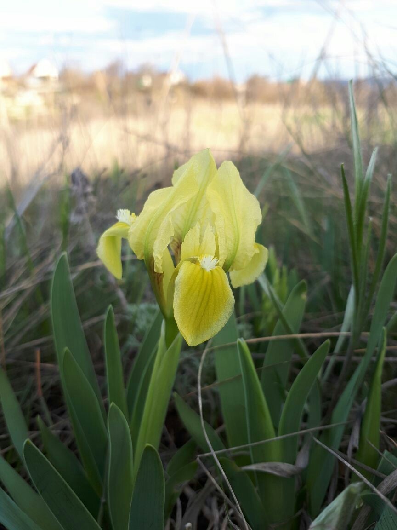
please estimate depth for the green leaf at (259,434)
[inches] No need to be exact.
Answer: Its depth is about 11 in.
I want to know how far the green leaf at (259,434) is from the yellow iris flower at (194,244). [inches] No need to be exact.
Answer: roughly 3 in
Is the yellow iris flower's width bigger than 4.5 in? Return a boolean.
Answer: false
